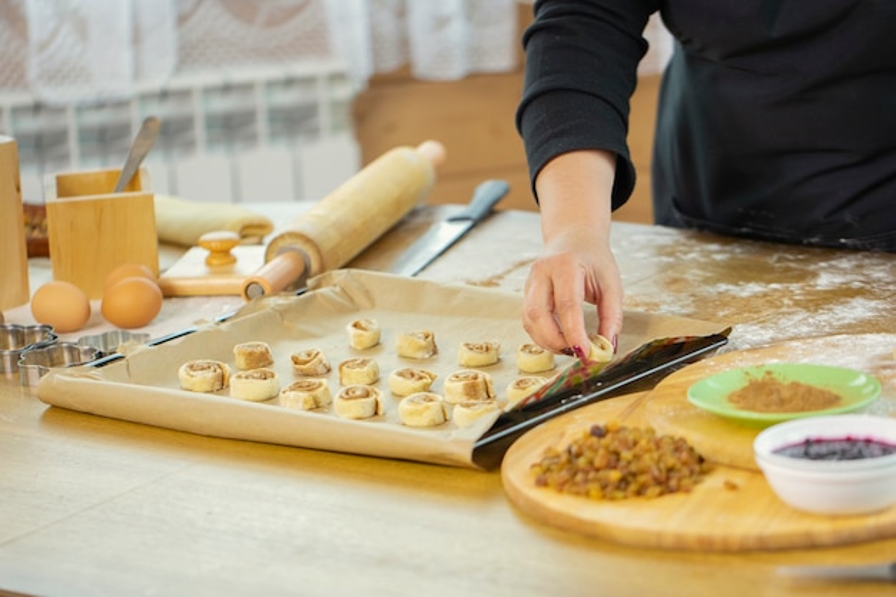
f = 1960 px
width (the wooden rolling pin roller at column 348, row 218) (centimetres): 6.0
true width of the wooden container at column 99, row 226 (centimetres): 9.5
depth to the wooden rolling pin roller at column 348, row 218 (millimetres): 1794
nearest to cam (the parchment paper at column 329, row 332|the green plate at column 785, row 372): green plate
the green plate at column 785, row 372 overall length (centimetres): 12.6
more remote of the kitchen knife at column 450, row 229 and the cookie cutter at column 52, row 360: kitchen knife
